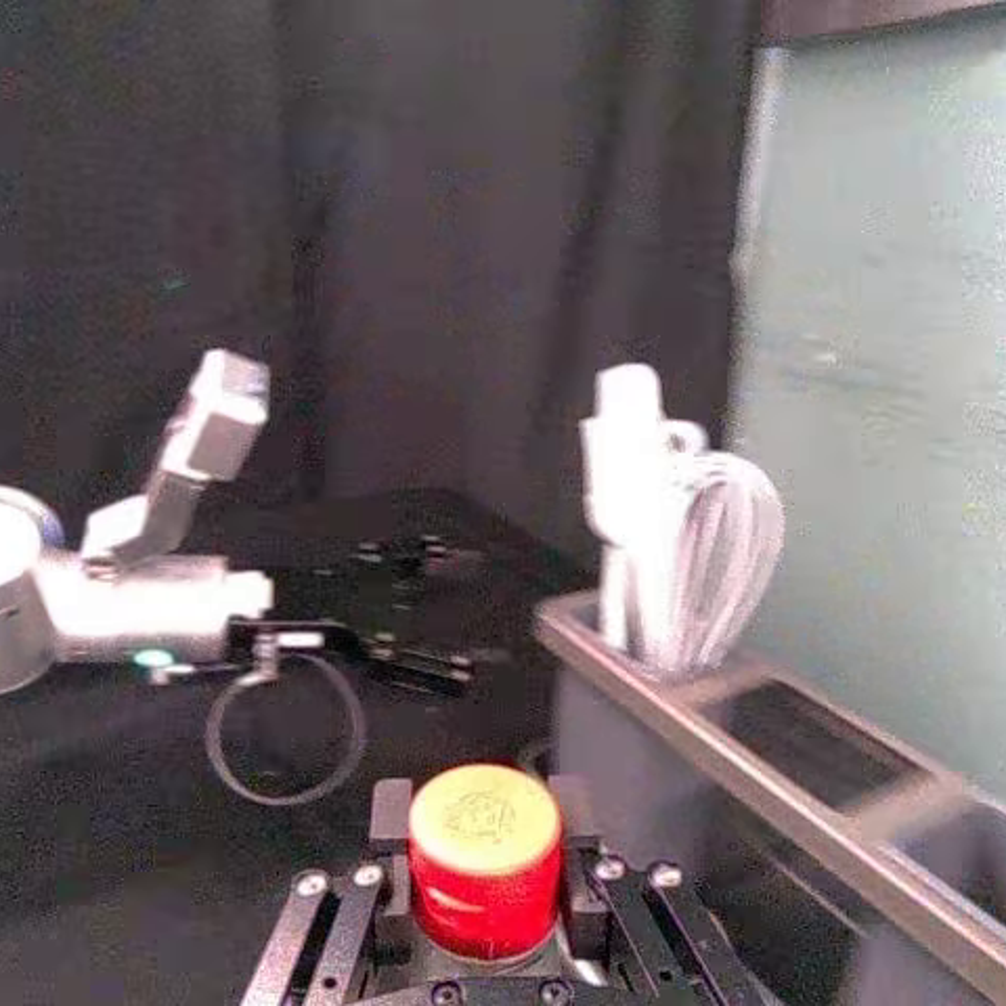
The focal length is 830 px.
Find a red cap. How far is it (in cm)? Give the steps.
Pixel: (483, 826)
Edges: (485, 766), (485, 958)
Size in the image = 958 - 766 = 192 px
True size ≈ 2.7 cm
Depth = focal length × true size / size in the image = 830 × 2.7 / 192 = 11.7 cm
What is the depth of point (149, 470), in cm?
82.8
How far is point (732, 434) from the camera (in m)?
0.972
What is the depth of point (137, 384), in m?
0.789
